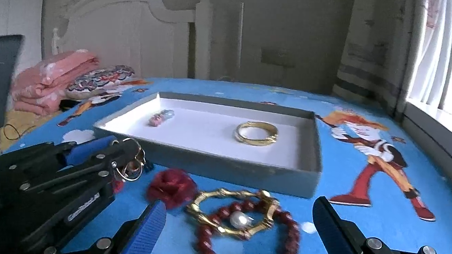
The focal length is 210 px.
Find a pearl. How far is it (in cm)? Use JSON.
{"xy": [240, 219], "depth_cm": 16.1}
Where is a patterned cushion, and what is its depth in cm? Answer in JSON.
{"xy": [96, 81], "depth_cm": 74.2}
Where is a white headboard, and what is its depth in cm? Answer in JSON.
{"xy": [123, 21], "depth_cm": 98.0}
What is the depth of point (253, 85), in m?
0.579
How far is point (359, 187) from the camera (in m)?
0.216
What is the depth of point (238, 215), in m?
0.164
